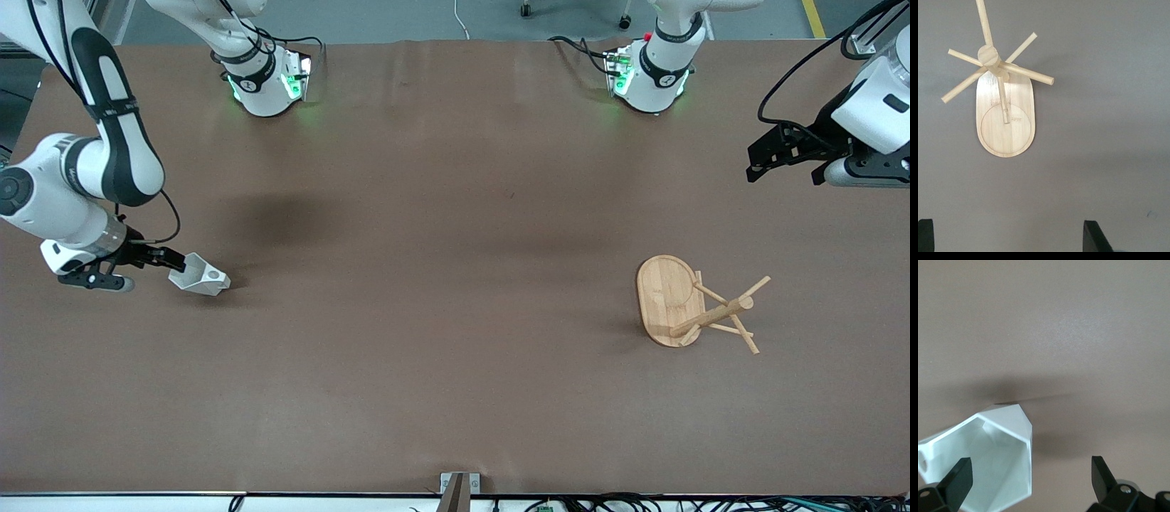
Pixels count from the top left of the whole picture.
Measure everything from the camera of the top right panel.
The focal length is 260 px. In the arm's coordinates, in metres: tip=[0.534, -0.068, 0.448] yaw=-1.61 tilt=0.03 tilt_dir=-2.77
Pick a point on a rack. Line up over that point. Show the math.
Rack: at (1003, 104)
Spot straight below the gripper: (1018, 144)
Offset right in the picture: about -0.021 m
Offset up in the picture: about 0.090 m
Picture right, in the arm's axes = (cos(yaw), sin(yaw)) = (cos(-1.61), sin(-1.61)) = (-0.039, -0.999)
Picture up, in the arm's axes = (-sin(yaw), cos(yaw)) = (0.999, -0.039)
Move = offset right * picture right + offset up * picture up = -0.021 * (-0.039, -0.999) + 0.090 * (0.999, -0.039) = (0.091, 0.017) m
Target = tip + move = (0.534, -0.068) + (0.091, 0.017) = (0.625, -0.051) m
Length of the move = sqrt(0.091^2 + 0.017^2) = 0.093 m
Lined up before the move (within 0.02 m)? 0.093 >= 0.02, so no
